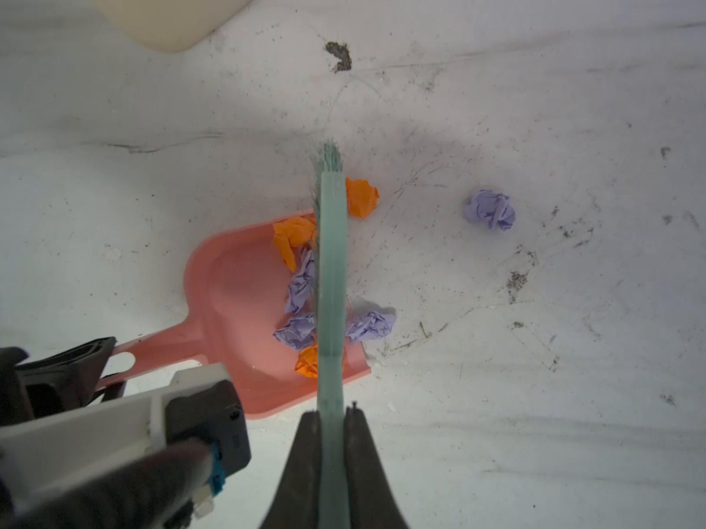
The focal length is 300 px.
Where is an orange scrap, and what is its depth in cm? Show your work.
Location: (362, 195)
Edges: (362, 180), (362, 218)
Size in pixels = 218 - 180 = 38 px
Real size ≈ 3.2 cm
Depth = focal length × real size / size in pixels = 300 × 3.2 / 38 = 25.3 cm
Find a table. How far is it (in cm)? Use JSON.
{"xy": [553, 411], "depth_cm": 26.0}
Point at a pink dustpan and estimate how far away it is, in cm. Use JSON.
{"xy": [232, 293], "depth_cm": 27.4}
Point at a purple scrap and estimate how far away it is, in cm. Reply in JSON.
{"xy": [374, 325], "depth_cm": 26.9}
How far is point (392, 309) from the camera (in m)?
0.270
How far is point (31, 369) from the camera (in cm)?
14.0
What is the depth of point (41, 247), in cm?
29.0
